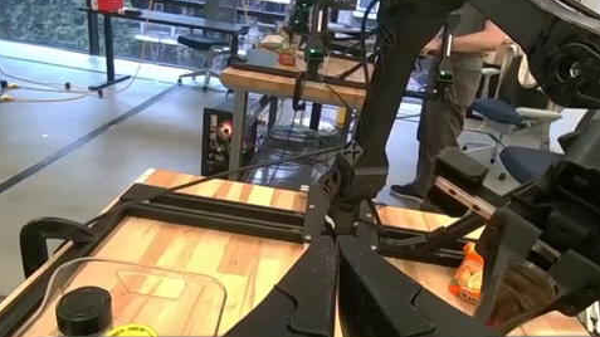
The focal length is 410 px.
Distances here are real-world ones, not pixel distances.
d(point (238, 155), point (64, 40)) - 3.67 m
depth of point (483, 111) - 3.35 m
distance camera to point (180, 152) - 3.11 m
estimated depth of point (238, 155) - 2.08 m
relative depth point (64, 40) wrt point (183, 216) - 3.90 m
